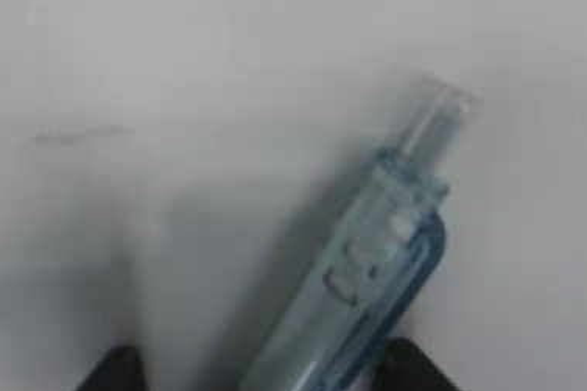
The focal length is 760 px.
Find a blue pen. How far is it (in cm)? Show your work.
Pixel: (341, 315)
Opposite edges: (270, 334), (350, 384)
Span in the image = √((350 - 270)² + (384 - 334)²) = 94 px
Physical span ≈ 1.4 cm
Distance = focal length · physical span / span in the image = 760 · 1.4 / 94 = 11.3 cm
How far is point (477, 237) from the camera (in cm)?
10.9
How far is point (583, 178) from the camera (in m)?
0.10
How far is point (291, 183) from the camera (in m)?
0.11
